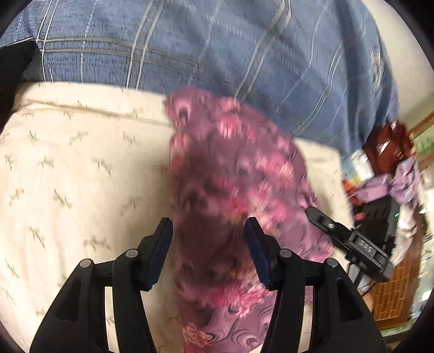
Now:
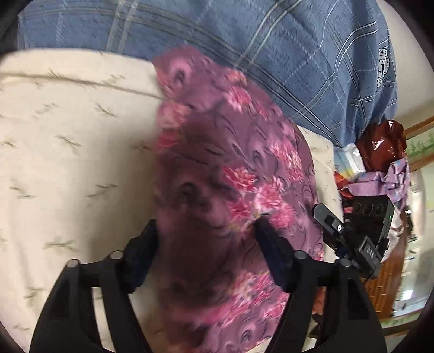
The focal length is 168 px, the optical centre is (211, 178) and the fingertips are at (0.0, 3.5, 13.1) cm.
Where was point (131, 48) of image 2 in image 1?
[145, 84]
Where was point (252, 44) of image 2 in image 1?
[248, 72]
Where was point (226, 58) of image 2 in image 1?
[225, 89]
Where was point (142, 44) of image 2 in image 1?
[155, 81]
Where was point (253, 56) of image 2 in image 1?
[251, 82]
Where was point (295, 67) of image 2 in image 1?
[290, 86]
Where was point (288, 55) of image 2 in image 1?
[282, 77]
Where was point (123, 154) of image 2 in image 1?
[147, 172]
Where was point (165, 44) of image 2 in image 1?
[174, 81]
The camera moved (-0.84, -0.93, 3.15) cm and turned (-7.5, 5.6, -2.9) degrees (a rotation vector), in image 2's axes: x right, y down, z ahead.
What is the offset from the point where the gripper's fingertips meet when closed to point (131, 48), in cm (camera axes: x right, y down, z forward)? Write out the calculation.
Same point in image 1: (145, 84)
Lens distortion: too large to triangulate
Estimated depth ≈ 13.7 cm
Right of the camera ≈ -9.6 cm
Down from the camera ≈ -15.5 cm
Offset = (right, down, depth) − fingertips = (-9.6, -15.5, 13.7) − (0.0, 3.5, 13.1) = (-9.6, -19.0, 0.6) cm
Between the fingers? no
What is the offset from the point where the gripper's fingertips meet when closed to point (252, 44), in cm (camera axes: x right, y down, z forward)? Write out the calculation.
Same point in image 1: (248, 72)
Lens distortion: too large to triangulate
Estimated depth ≈ 16.3 cm
Right of the camera ≈ 5.3 cm
Down from the camera ≈ -17.7 cm
Offset = (right, down, depth) − fingertips = (5.3, -17.7, 16.3) − (0.0, 3.5, 13.1) = (5.3, -21.2, 3.2) cm
Between the fingers? no
